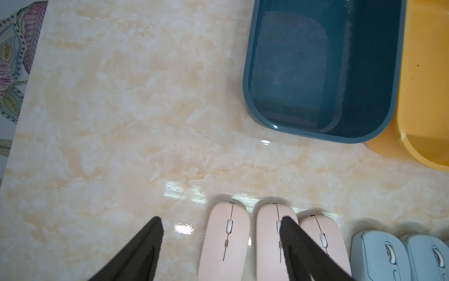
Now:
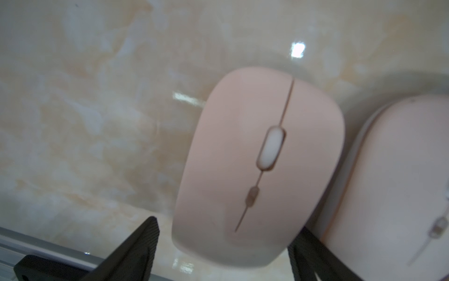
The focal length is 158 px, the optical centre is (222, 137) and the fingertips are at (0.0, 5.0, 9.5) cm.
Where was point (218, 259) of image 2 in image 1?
[216, 279]
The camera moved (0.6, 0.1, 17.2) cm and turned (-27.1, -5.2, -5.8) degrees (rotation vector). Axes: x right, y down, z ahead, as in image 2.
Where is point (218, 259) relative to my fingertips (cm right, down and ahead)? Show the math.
Match in image 1: (216, 279)
Lens distortion: small, but non-square pixels can throw off triangulation
Depth ≈ 7.7 cm
Right of the camera ≈ -0.2 cm
Down from the camera ≈ 5.6 cm
Offset = (right, down, depth) - fingertips = (-0.2, 5.6, 7.7) - (0.0, 5.0, 9.5) = (-0.2, 0.6, -1.8) cm
If I closed now, would that point be between the fingertips? yes
